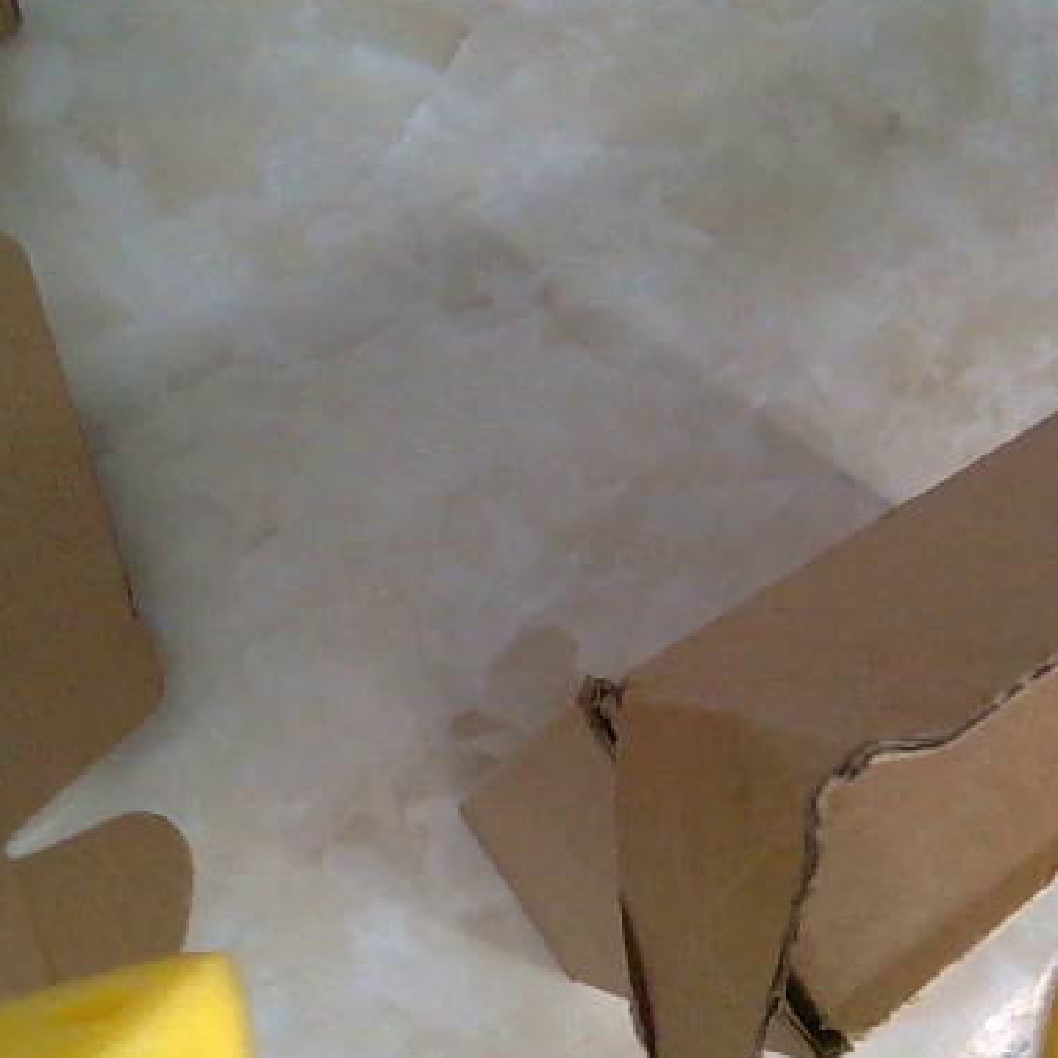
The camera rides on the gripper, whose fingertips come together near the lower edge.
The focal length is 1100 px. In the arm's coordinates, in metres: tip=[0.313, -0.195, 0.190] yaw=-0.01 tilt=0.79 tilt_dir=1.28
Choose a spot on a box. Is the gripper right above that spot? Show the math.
Box: at (770, 828)
Spot straight below the gripper: (444, 971)
Error right in the picture: about 0.009 m
Error up in the picture: about 0.015 m
Picture right, in the arm's axes = (cos(yaw), sin(yaw)) = (cos(-0.01), sin(-0.01)) = (1.000, -0.010)
Picture up, in the arm's axes = (-sin(yaw), cos(yaw)) = (0.010, 1.000)
Move = error right * picture right + error up * picture up = 0.009 * (1.000, -0.010) + 0.015 * (0.010, 1.000) = (0.009, 0.015) m
New position = tip + move = (0.313, -0.195) + (0.009, 0.015) = (0.322, -0.180) m
Distance to move = sqrt(0.009^2 + 0.015^2) = 0.017 m
Lined up (within 0.02 m)? 0.017 < 0.02, so yes
